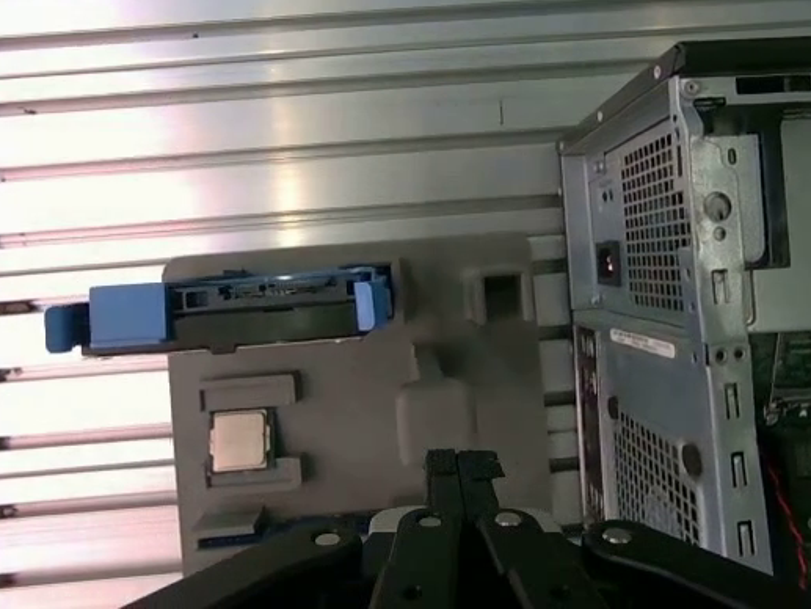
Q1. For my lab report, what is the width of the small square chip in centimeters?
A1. 3.4cm

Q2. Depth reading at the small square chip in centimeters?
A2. 35.2cm

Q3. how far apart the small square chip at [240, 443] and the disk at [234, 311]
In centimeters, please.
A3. 16.5cm

